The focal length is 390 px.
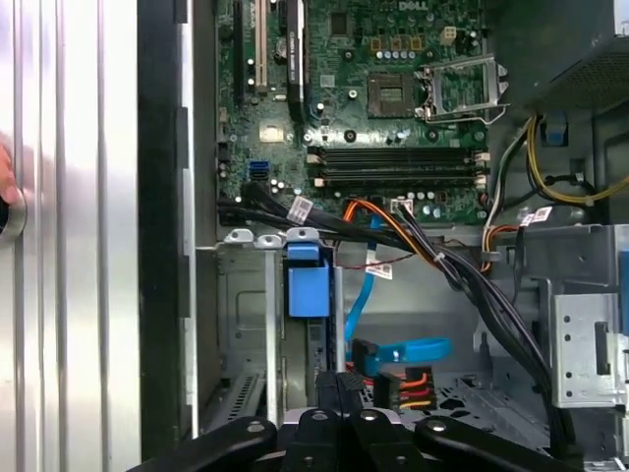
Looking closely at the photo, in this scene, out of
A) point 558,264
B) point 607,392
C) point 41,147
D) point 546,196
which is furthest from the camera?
point 41,147

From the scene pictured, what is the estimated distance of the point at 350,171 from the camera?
0.34 metres

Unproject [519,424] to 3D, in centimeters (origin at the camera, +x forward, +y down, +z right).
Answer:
(26.8, 12.8, 14.4)

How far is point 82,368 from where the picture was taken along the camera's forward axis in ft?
1.20

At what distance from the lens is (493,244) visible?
0.34 m

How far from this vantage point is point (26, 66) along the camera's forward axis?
371 mm

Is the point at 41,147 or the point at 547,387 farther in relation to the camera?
the point at 41,147

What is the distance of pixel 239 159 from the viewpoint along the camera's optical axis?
0.35 meters

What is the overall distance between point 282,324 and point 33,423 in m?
0.31

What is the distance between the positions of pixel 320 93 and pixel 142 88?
0.640 feet

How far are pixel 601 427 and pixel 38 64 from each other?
1.746 ft

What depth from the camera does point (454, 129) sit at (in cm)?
35.6

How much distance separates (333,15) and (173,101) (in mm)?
231

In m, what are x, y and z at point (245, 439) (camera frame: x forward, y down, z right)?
(0.105, 0.054, -0.018)

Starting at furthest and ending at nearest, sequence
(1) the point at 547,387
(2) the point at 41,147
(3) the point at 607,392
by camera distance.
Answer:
1. (2) the point at 41,147
2. (1) the point at 547,387
3. (3) the point at 607,392

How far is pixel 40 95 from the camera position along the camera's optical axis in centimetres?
37.0

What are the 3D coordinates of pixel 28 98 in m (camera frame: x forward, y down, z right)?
(0.370, -0.136, -0.272)

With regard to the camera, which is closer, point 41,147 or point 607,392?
point 607,392

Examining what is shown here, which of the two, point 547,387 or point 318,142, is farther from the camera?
point 318,142

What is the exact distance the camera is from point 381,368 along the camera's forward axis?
220mm

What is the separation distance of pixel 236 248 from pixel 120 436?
0.874 feet

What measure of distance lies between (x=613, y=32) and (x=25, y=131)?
0.47 m

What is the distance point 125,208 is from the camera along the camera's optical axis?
1.214 ft
